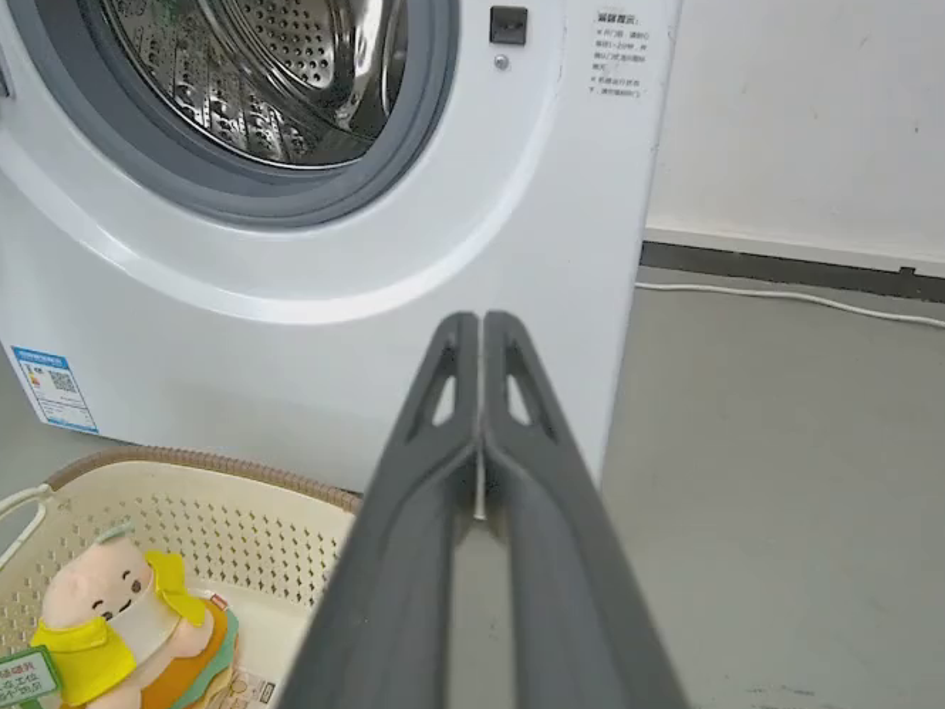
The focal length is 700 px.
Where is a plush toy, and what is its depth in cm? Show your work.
Pixel: (141, 641)
Edge pixels: (56, 668), (237, 628)
Span in the image = √((237 - 56)² + (668 - 628)²) = 185 px
Real span ≈ 12.7 cm
Depth = focal length · real span / span in the image = 700 · 12.7 / 185 = 48.1 cm
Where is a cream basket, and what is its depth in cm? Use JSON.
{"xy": [255, 520], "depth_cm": 57.7}
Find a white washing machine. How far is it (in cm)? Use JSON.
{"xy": [242, 30], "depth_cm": 76.7}
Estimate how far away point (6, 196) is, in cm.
58.0
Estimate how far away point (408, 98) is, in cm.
45.7
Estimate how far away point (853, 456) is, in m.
0.757
